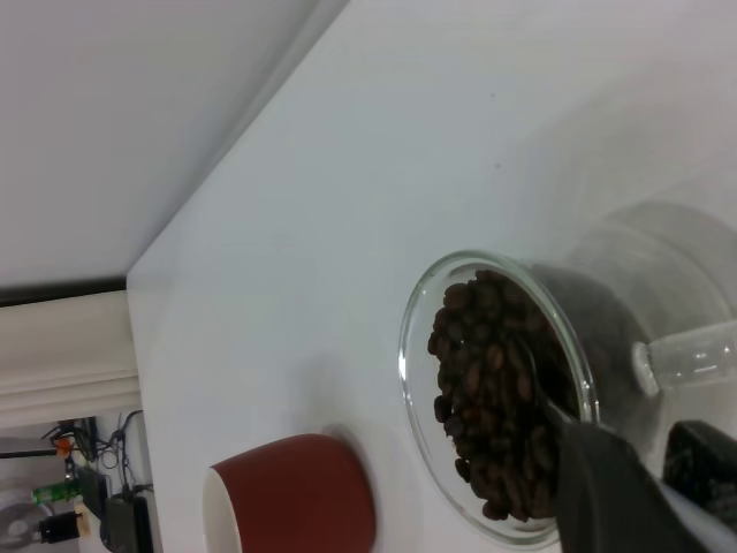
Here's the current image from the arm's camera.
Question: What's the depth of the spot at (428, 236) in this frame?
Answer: The depth is 35 cm.

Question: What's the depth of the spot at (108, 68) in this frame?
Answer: The depth is 46 cm.

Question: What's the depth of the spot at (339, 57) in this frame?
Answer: The depth is 41 cm.

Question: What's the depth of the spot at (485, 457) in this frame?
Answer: The depth is 21 cm.

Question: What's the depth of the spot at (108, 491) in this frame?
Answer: The depth is 174 cm.

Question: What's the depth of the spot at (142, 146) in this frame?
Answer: The depth is 58 cm.

